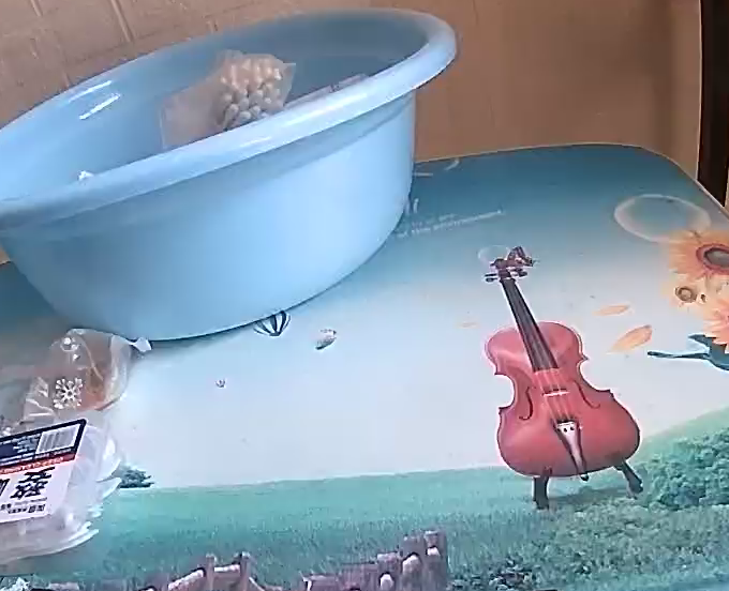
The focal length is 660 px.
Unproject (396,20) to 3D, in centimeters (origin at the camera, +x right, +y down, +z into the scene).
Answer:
(1.9, -14.5, 32.4)

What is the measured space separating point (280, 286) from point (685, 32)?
709 mm

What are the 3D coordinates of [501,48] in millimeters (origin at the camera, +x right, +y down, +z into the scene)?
(166, -299, 737)

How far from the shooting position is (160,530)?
0.19 meters

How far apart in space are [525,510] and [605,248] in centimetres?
15.0

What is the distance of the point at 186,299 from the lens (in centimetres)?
25.0

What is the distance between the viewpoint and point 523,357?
0.765 feet

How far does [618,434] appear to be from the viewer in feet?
0.64

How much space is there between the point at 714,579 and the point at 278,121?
0.18 meters

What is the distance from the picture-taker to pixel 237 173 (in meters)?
0.21

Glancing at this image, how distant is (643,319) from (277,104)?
0.531 ft

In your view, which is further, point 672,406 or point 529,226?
point 529,226

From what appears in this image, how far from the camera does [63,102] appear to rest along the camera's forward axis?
36.5 centimetres

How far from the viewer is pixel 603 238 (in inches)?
11.52

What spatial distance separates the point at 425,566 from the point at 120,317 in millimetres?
162

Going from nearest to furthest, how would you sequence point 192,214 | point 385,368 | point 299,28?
point 192,214 < point 385,368 < point 299,28

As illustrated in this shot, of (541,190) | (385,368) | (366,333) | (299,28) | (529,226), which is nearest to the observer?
(385,368)

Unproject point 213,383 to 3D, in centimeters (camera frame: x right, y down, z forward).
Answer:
(-5.9, 3.4, 25.2)

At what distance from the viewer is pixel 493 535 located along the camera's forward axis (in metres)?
0.17

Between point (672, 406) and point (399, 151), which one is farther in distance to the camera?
point (399, 151)

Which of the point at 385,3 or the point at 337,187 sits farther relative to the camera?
the point at 385,3

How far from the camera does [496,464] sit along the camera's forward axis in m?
0.19

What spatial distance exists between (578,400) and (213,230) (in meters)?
0.14
